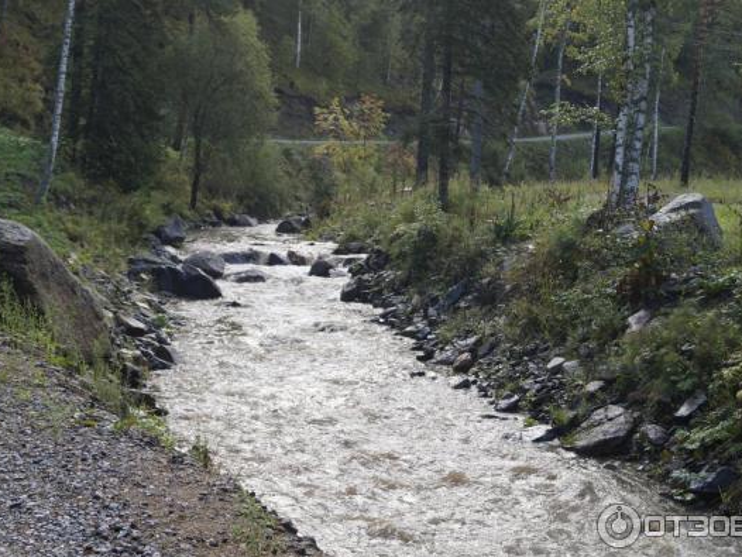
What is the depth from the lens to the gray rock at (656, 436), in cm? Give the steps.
Edges: (640, 432), (668, 432)
Actual size across the line of sight ≈ 37.5 cm
Size in pixels = 668 - 640 = 28 px
Focal length ≈ 710 px
Depth = focal length * actual size / size in pixels = 710 * 37.5 / 28 = 950.9 cm
